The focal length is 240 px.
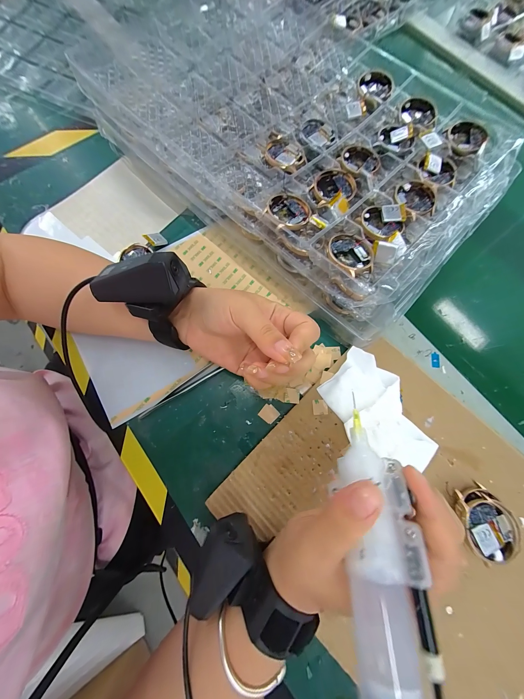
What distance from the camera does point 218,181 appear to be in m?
0.26

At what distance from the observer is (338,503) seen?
12.3 cm

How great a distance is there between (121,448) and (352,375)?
250mm

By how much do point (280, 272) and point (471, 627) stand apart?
37.1 cm

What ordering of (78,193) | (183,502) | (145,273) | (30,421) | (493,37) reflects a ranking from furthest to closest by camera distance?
(493,37) → (78,193) → (183,502) → (30,421) → (145,273)

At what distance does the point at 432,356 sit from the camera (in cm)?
27.0

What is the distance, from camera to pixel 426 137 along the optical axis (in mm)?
265

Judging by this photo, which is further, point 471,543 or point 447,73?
point 447,73

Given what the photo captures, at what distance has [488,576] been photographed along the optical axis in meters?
0.21

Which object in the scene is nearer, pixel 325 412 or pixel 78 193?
pixel 325 412

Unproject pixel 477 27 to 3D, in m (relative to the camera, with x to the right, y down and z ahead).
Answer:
(0.356, -0.533, 0.392)

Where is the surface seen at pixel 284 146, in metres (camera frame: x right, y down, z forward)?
(0.026, -0.230, 0.269)

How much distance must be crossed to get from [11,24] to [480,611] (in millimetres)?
1004

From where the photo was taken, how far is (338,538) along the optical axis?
4.64 inches

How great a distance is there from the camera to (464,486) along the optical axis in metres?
0.23

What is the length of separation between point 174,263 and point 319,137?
0.845ft

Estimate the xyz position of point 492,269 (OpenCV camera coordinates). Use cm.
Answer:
(30.1, -10.5, 30.9)

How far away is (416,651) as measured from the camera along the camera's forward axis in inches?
4.04

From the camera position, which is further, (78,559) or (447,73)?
(447,73)

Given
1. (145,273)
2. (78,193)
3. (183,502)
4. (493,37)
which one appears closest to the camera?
(145,273)

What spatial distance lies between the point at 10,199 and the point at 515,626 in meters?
0.71

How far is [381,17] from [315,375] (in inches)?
25.38

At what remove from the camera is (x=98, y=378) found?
10.44 inches
